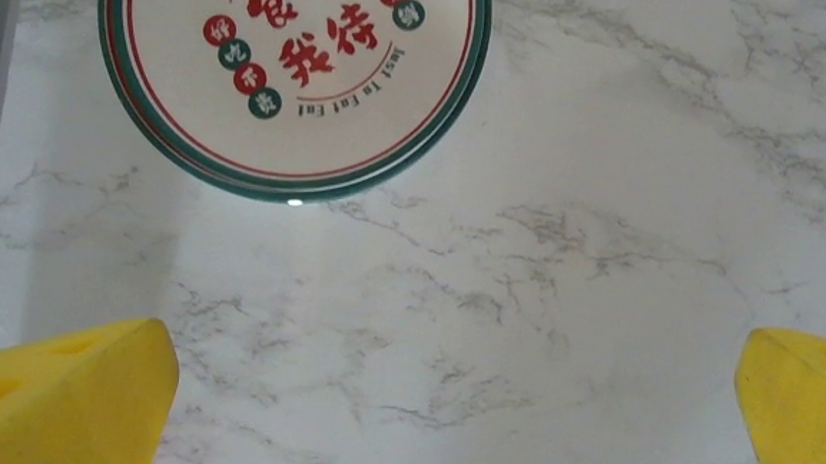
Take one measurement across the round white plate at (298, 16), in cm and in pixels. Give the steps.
Physical size ≈ 19.5 cm
Opposite edges: (99, 20), (490, 20)
Size in the image = 490 − 99 = 391 px
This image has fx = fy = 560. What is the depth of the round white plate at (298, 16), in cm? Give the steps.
Distance from the camera = focal length × physical size ÷ size in the image = 560 × 19.5 ÷ 391 = 27.9 cm
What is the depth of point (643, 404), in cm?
30.9
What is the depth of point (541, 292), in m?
0.311
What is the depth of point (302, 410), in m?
0.302
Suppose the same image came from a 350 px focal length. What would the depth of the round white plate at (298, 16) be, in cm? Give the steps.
Distance from the camera = focal length × physical size ÷ size in the image = 350 × 19.5 ÷ 391 = 17.5 cm
